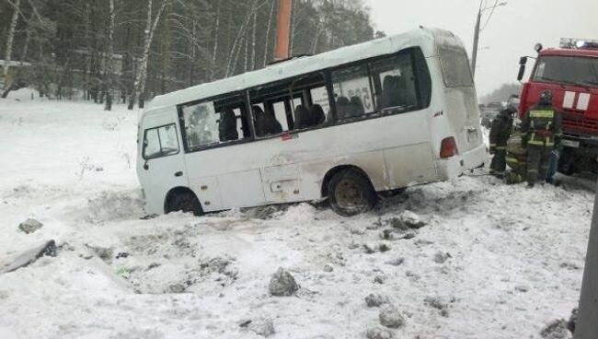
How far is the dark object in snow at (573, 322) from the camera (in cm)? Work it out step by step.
Edge pixels: (576, 307), (571, 333)
Actual span ≈ 18.8 cm
Apparent span = √((576 − 571)² + (333 − 307)²) = 26 px
Focal length ≈ 530 px
Distance from the camera = focal length × actual span / apparent span = 530 × 18.8 / 26 = 383.2 cm
